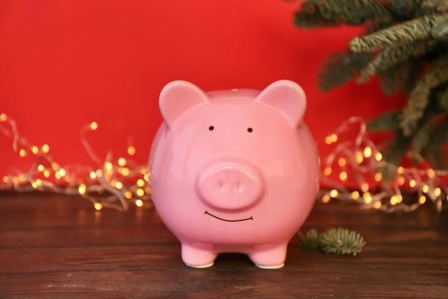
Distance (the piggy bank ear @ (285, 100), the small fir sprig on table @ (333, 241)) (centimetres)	13.5
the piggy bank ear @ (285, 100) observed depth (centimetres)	70.0
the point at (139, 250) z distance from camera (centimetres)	76.7
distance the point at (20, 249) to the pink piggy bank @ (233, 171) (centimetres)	20.8
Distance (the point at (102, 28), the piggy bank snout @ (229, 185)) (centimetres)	32.2
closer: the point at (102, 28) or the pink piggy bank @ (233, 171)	pink piggy bank @ (233, 171)
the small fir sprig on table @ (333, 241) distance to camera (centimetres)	76.1
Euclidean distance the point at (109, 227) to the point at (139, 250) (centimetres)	7.4
